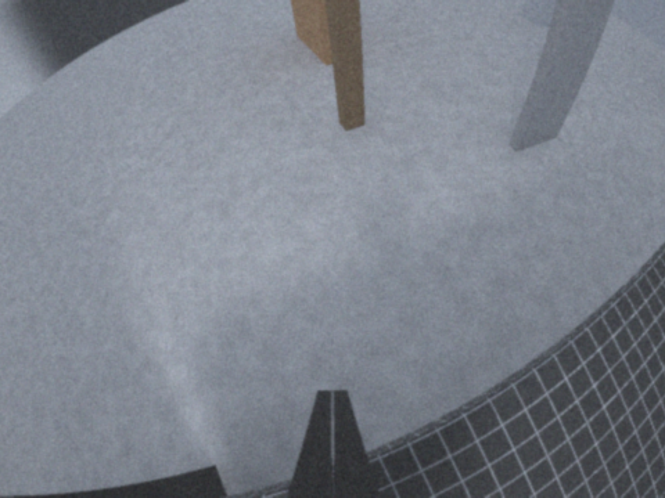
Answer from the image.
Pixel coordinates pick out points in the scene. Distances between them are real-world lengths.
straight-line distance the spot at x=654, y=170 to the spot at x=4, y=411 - 323.9 centimetres.
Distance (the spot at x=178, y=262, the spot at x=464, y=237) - 94.3 centimetres.
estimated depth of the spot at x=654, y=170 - 101.8 centimetres.
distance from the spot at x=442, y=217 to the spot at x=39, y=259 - 177.0 centimetres.
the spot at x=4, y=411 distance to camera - 75.8 centimetres.
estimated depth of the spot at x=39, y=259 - 111.1 centimetres.
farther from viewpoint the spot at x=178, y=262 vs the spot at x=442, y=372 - The spot at x=178, y=262.
